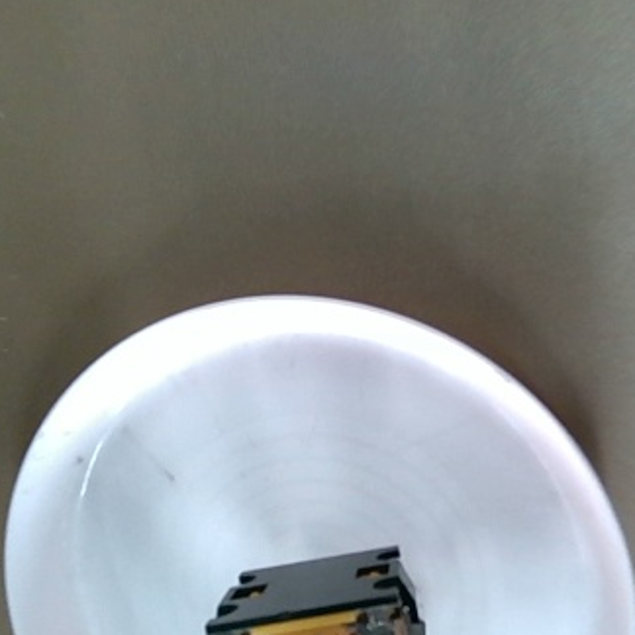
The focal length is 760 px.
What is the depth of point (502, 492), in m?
0.208
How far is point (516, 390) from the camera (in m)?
0.194
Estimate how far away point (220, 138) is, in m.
0.201
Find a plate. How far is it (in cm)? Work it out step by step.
Location: (259, 432)
Opposite edges: (6, 532), (620, 532)
Span in the image = 620 - 6 = 614 px
True span ≈ 17.6 cm
Distance from the camera = focal length · true span / span in the image = 760 · 17.6 / 614 = 21.8 cm
